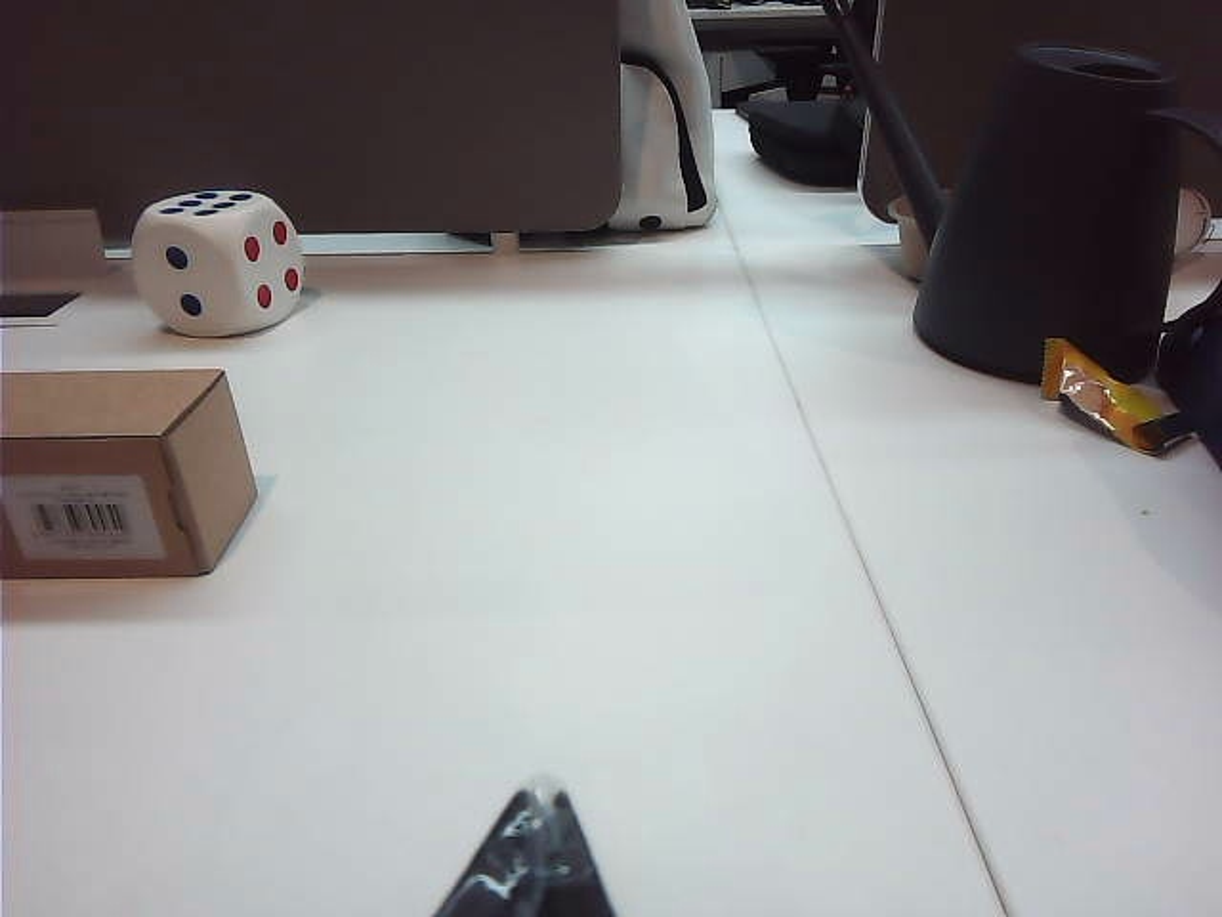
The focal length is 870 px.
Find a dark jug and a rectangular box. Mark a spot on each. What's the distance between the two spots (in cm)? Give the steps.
Dark jug: at (1054, 237), depth ≈ 48.4 cm
Rectangular box: at (125, 467), depth ≈ 34.5 cm
Difference in the image plane ≈ 45.4 cm
Depth difference = 48.4 - 34.5 = 13.9 cm
Straight-line distance = √(difference in the image plane² + depth difference²) = √(45.4² + 13.9²) = 47.5 cm
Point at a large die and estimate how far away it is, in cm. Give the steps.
Position in the image: (214, 253)
Edges: (217, 191), (217, 335)
Size in pixels = 335 - 191 = 144 px
Physical size ≈ 10.3 cm
Distance = focal length × physical size / size in pixels = 870 × 10.3 / 144 = 62.2 cm
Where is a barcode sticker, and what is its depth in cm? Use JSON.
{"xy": [65, 516], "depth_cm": 35.5}
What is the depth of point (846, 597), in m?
0.352
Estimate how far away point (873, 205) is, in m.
0.717
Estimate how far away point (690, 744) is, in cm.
28.8
